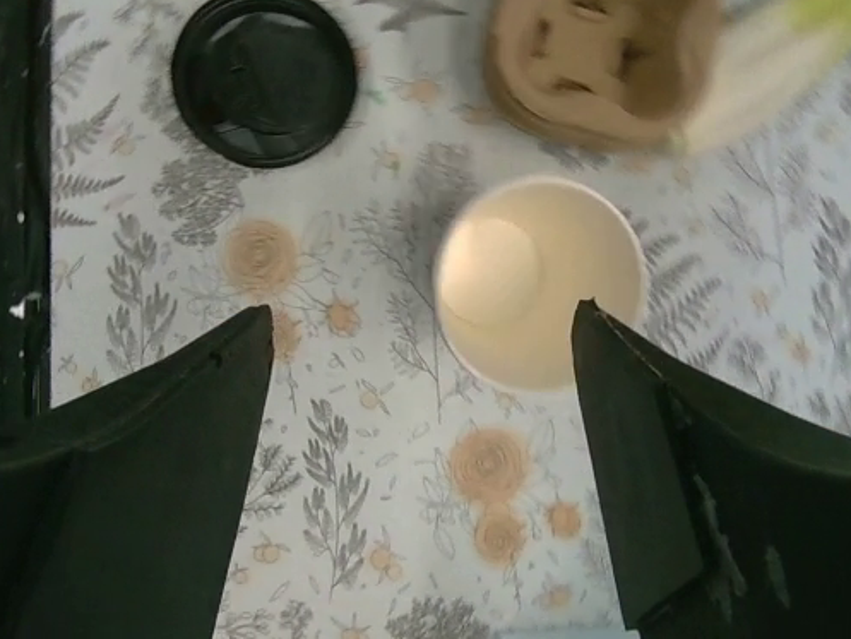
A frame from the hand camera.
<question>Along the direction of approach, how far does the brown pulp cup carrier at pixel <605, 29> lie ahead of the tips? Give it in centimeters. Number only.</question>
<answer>23</answer>
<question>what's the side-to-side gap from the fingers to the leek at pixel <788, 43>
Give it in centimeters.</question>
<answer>19 to the right</answer>
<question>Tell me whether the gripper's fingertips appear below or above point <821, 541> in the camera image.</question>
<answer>above</answer>
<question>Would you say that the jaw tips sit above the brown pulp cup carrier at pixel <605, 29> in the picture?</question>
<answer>no</answer>
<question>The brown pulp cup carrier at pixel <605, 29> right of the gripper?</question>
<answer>yes</answer>
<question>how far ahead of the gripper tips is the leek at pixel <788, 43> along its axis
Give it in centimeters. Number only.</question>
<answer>23</answer>
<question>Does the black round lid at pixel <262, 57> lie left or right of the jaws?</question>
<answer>left</answer>
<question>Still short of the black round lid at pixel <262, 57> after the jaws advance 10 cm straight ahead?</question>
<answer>yes</answer>
